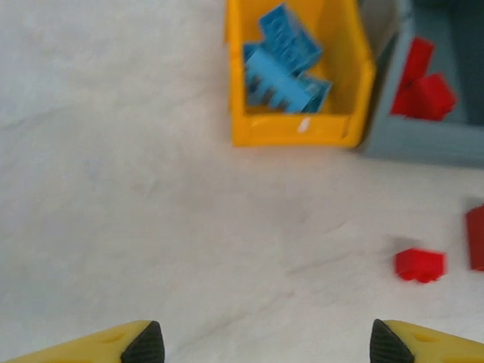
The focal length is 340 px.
Which vertical rule-of-thirds line is the small orange-yellow plastic bin at (332, 21) nearer to: left or right?
Answer:
right
To move the small orange-yellow plastic bin at (332, 21) farther from the frame's centre, would a left or right pan of the camera help?
Answer:
left
